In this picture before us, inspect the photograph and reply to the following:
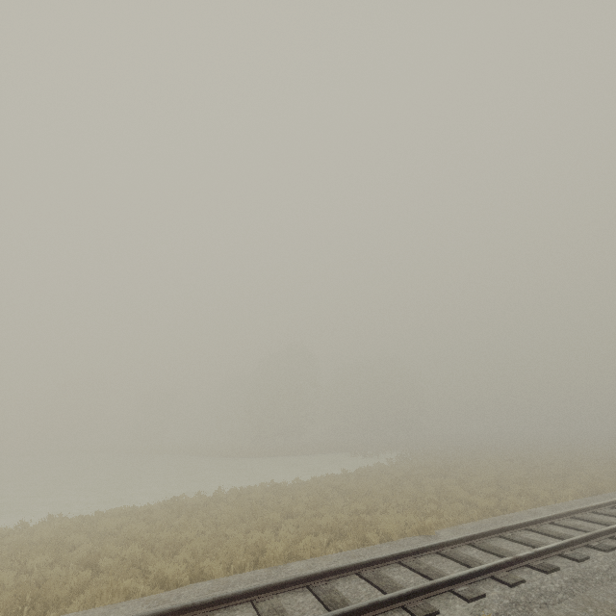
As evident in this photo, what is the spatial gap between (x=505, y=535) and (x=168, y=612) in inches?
352

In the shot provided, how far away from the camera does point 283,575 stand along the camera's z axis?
7.48 metres

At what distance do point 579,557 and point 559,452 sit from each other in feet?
101

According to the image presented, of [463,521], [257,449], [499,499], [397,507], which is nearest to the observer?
[463,521]

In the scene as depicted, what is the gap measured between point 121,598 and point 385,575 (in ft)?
19.2

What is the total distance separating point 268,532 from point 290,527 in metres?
1.16

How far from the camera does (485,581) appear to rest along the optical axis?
6574 millimetres

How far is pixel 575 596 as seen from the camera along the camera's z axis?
6211mm

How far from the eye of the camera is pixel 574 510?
10.5m

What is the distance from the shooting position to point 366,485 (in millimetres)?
17656

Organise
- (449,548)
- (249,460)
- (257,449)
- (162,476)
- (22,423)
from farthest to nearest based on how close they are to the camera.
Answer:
(22,423), (257,449), (249,460), (162,476), (449,548)

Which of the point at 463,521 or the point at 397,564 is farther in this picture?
the point at 463,521

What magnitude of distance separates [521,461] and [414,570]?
24.8 metres

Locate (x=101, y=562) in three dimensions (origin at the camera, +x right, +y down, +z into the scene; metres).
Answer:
(-5.80, 7.15, 8.66)

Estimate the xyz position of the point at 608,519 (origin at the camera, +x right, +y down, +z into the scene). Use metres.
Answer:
(9.99, 7.02, 10.23)

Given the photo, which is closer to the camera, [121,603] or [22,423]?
[121,603]

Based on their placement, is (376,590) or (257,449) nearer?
(376,590)

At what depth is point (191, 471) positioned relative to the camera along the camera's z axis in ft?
107

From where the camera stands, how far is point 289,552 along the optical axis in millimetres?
9297
